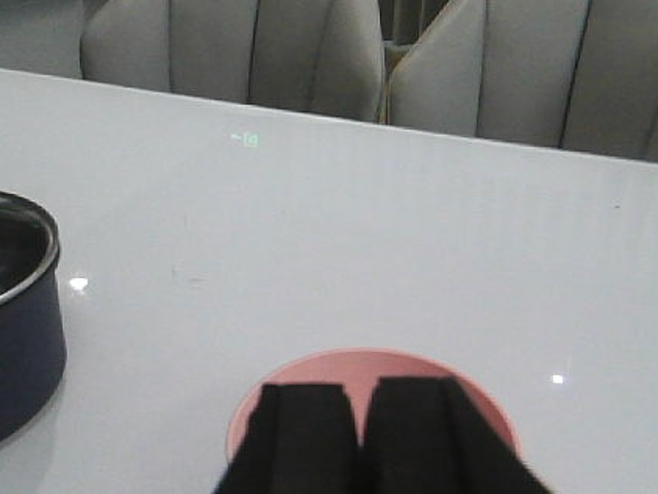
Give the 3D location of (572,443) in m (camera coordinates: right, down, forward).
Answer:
(0.143, 0.115, 0.448)

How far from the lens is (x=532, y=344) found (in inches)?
20.86

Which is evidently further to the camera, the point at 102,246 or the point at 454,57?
the point at 454,57

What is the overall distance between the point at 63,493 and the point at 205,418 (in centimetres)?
8.6

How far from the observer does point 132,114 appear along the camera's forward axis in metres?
0.915

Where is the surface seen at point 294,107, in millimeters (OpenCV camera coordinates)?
(-55, -223, 1215)

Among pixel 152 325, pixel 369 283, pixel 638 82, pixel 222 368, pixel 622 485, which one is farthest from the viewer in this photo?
pixel 638 82

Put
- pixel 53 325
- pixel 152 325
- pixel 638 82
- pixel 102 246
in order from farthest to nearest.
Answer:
pixel 638 82 → pixel 102 246 → pixel 152 325 → pixel 53 325

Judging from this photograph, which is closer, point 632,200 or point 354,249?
point 354,249

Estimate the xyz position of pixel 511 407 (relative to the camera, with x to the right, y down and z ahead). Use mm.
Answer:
(113, 99, 473)

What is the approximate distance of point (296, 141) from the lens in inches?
33.75

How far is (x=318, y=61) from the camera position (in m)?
1.168

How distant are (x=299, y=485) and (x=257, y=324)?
455 millimetres

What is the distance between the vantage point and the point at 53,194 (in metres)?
0.722

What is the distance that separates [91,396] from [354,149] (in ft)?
1.470

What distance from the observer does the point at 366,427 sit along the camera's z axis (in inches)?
4.28

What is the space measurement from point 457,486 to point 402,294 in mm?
491

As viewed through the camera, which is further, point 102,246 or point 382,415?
point 102,246

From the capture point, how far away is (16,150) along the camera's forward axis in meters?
0.810

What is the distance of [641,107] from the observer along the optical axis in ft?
3.447

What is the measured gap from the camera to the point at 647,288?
599mm

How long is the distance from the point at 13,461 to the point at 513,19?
92.2 cm

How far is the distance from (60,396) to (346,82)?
0.745 m
